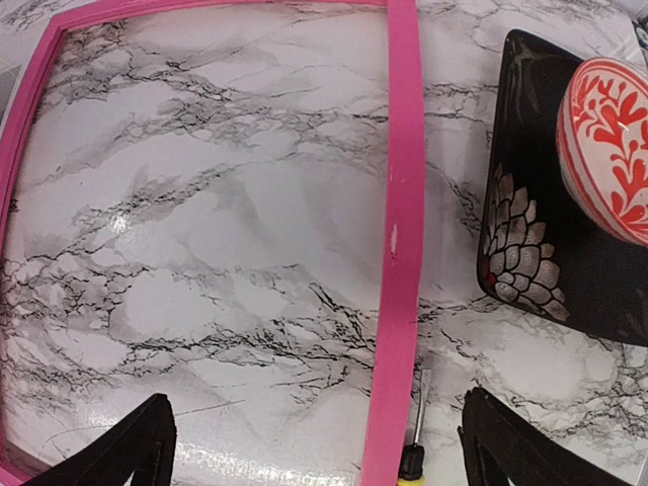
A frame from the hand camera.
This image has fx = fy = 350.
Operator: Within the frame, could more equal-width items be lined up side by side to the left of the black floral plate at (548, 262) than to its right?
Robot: Yes
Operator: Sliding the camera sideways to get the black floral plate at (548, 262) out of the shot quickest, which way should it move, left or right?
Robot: Left
